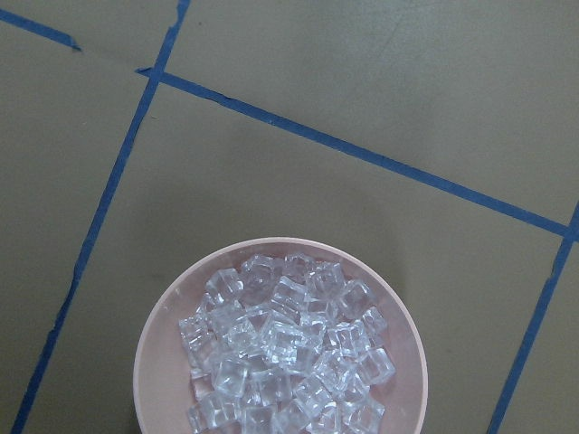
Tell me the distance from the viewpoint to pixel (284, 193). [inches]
It's roughly 15.0 in from the lens.
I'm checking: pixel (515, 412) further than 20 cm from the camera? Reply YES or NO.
YES.
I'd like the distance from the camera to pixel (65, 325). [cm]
Roughly 38.6 cm.
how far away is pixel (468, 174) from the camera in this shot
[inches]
The depth is 14.9 in.
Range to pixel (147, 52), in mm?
Estimated at 383 mm.
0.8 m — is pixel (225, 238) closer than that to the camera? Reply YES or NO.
YES.
